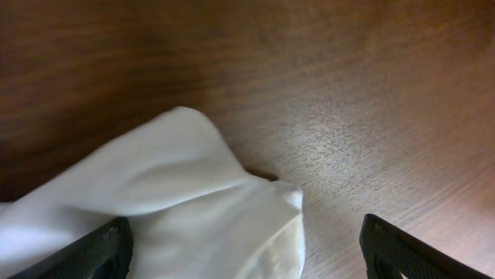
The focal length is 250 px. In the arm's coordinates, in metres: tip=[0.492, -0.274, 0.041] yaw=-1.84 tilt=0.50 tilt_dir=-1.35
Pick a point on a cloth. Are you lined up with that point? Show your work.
Cloth: at (215, 218)
Spot straight below the gripper: (217, 193)
Gap right in the image ~ -0.002 m
Gap up in the image ~ -0.012 m
Image right, in the arm's axes = (cos(yaw), sin(yaw)) = (cos(-1.84), sin(-1.84)) = (-0.266, -0.964)
Image up, in the arm's axes = (-sin(yaw), cos(yaw)) = (0.964, -0.266)
Move = gap right * image right + gap up * image up = -0.002 * (-0.266, -0.964) + (-0.012) * (0.964, -0.266) = (-0.011, 0.005) m
Goal = tip + move = (0.492, -0.274) + (-0.011, 0.005) = (0.481, -0.269) m
Length of the move = sqrt((-0.011)**2 + 0.005**2) = 0.012 m
Lined up (within 0.02 m)? 0.012 < 0.02, so yes
